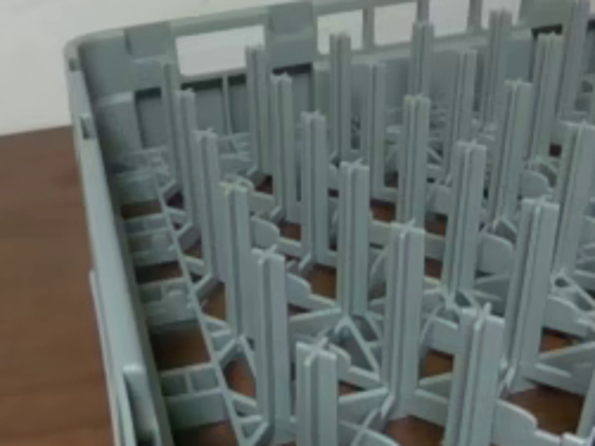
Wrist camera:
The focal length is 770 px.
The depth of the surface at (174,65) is 49 centimetres.
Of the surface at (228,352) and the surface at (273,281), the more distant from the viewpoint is the surface at (228,352).
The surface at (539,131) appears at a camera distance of 49 centimetres.
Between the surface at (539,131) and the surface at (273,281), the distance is 27 centimetres.
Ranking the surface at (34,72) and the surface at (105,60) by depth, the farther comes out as the surface at (34,72).
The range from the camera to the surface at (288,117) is 46 centimetres.
